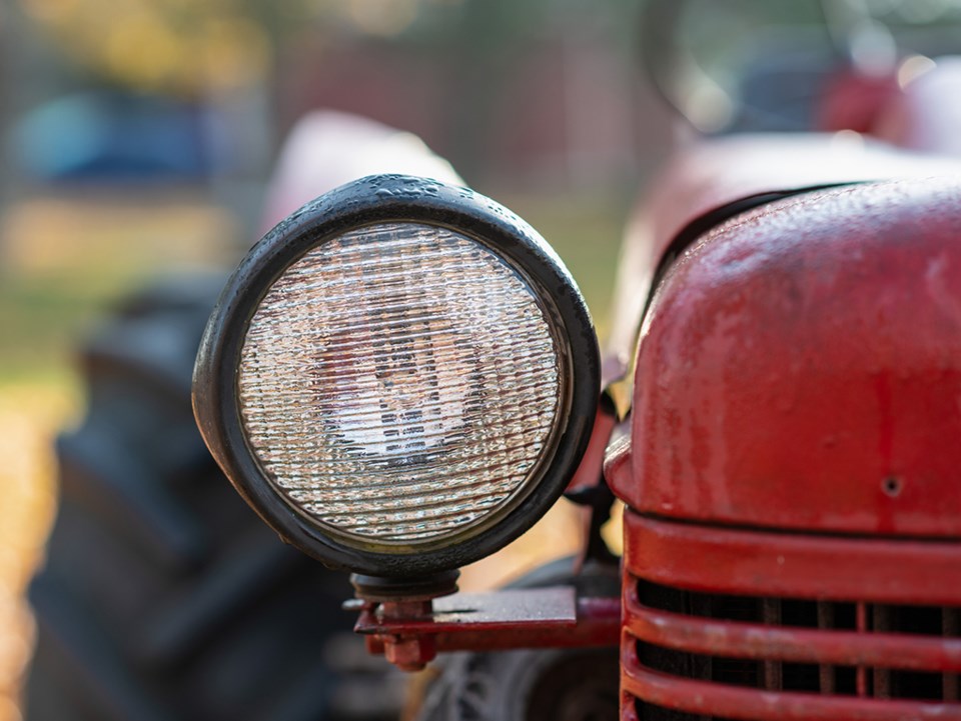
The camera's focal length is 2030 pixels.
Report the depth value at the fluted glass lens. Give it in cm.
=> approximately 69.3 cm
Report the depth value at the point at [954, 477]. Give it in cm.
=> approximately 62.9 cm
Report the depth value at the point at [804, 276]. Give it in cm.
=> approximately 65.4 cm
Report the depth value at the point at [759, 396]. Give it in cm.
=> approximately 64.9 cm
Report the depth value at the point at [758, 290]. Give it in cm.
=> approximately 65.8 cm
